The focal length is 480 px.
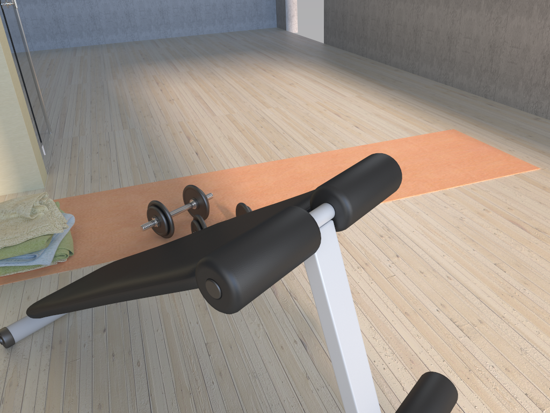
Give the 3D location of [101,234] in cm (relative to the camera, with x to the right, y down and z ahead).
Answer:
(-78, 12, 214)

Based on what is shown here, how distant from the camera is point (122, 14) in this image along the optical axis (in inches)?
279

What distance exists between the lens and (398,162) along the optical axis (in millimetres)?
2700

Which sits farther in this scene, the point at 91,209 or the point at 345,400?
the point at 91,209

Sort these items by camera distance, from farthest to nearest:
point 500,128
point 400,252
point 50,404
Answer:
point 500,128
point 400,252
point 50,404

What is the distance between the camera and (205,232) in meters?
1.09

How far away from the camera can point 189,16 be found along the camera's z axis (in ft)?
24.3

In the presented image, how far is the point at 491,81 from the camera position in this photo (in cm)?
364

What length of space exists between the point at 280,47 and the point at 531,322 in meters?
5.31

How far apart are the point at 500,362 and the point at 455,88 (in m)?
3.14

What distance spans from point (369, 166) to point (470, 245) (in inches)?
51.0

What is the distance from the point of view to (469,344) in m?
1.45

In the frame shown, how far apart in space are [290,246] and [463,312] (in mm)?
1149

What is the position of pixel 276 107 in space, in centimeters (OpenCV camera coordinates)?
(1, -79, 379)

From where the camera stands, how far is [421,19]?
169 inches

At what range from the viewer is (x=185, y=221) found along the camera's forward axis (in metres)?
2.21

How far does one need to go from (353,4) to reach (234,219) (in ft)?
16.4

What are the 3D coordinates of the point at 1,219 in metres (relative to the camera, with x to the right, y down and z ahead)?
(-1.13, 0.05, 1.97)

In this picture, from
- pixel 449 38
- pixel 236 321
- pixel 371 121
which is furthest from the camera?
pixel 449 38

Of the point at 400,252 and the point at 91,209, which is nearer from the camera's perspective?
the point at 400,252

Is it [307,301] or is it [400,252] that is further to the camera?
[400,252]

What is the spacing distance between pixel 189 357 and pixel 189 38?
6.64 metres

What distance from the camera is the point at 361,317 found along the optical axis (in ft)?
5.18
